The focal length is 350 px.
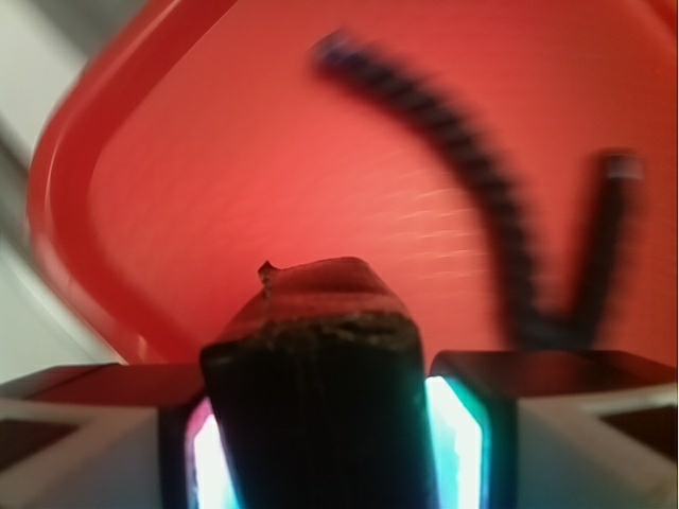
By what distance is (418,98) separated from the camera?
0.15m

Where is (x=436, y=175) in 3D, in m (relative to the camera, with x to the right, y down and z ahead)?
(0.051, -0.038, 0.157)

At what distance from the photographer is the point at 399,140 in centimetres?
15.6

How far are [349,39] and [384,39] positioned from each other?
0.052ft

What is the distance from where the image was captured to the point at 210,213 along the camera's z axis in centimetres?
15.5

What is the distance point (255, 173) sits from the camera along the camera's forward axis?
0.508 feet

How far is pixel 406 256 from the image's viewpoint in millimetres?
157

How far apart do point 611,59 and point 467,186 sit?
104mm

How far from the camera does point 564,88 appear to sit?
15.6cm

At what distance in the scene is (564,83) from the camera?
156mm

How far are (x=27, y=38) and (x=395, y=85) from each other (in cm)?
18.2

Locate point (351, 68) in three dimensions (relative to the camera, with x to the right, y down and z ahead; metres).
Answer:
(0.013, -0.086, 0.154)

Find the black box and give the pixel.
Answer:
(314, 391)

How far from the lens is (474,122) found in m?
0.16

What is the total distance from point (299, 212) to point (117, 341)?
96 mm
